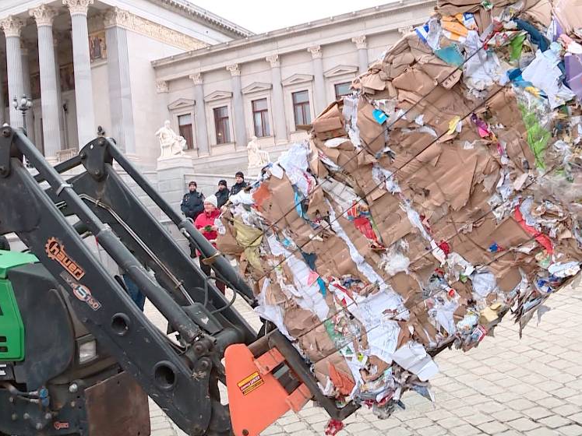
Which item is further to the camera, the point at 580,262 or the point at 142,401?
the point at 142,401

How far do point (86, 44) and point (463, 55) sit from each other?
119 feet

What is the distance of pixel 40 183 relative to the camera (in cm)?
371

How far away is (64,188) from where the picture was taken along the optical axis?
10.1 feet

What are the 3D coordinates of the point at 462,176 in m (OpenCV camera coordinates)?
(0.73, -0.18, 2.41)

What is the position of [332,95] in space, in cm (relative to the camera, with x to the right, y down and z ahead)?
(276, -821, 3803)

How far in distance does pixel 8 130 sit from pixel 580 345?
19.0 feet

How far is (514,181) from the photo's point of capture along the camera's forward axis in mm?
2376

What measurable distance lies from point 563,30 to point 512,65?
22 centimetres

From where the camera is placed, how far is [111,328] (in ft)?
9.65

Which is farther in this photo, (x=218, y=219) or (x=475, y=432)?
(x=475, y=432)

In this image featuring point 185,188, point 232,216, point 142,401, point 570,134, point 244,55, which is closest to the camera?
point 570,134

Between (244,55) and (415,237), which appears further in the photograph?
(244,55)

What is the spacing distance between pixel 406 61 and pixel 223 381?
5.85 feet

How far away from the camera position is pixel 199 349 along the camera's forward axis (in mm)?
2865

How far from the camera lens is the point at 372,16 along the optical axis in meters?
35.1

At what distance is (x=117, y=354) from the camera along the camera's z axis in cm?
296

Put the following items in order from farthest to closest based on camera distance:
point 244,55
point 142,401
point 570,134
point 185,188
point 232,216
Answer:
point 244,55
point 185,188
point 142,401
point 232,216
point 570,134

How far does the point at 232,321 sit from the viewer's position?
11.5 feet

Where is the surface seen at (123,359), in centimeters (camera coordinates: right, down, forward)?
(-87, 74, 296)

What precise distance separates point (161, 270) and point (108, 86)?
37.4 m

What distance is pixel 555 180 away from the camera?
7.56ft

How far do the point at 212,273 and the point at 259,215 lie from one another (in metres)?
1.23
